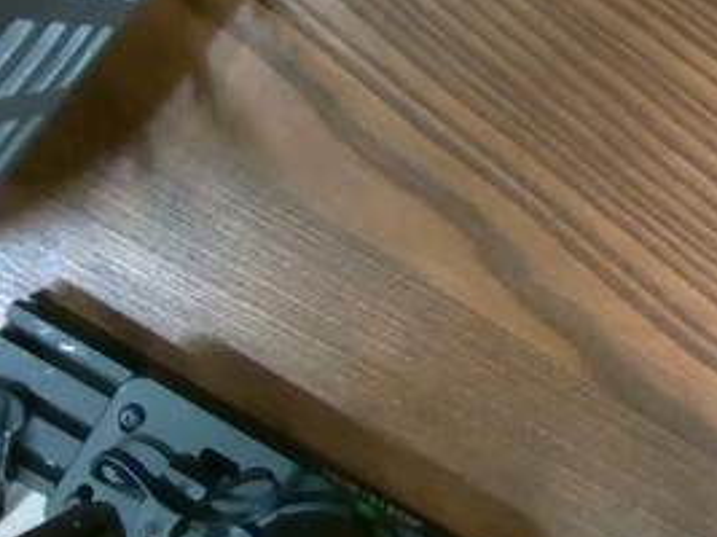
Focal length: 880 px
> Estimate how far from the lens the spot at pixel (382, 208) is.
roughly 0.354 metres
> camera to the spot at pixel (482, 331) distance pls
roughly 0.357 metres
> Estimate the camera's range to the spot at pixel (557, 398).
roughly 0.357 metres
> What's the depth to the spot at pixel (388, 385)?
roughly 0.367 metres
